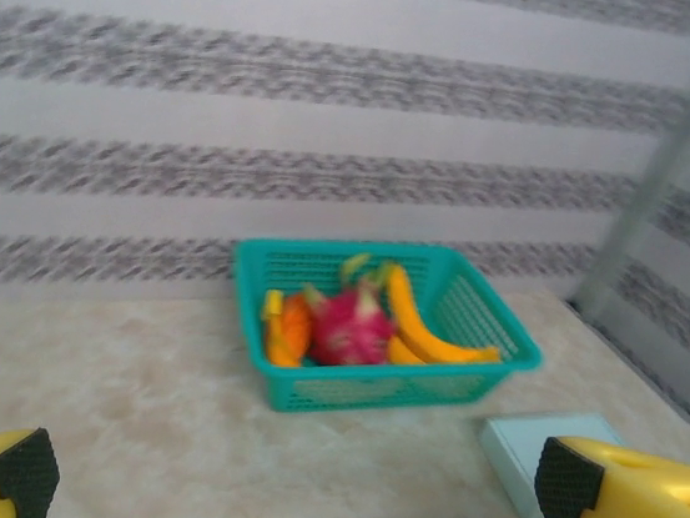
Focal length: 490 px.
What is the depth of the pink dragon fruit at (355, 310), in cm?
61.1
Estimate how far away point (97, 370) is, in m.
0.60
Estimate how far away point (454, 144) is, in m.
0.69
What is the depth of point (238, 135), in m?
0.61
